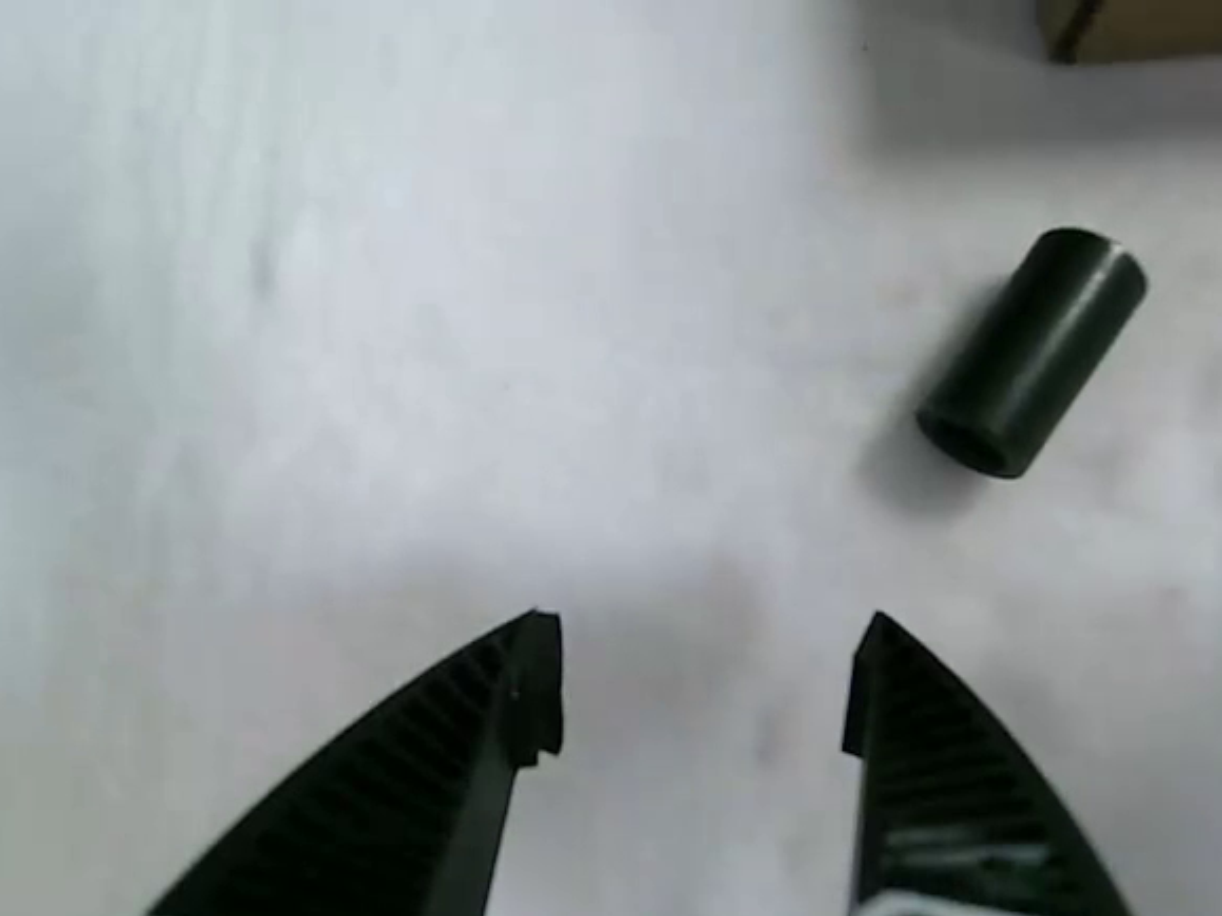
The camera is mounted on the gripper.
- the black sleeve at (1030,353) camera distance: 13.6 centimetres
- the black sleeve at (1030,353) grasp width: 1.7 centimetres
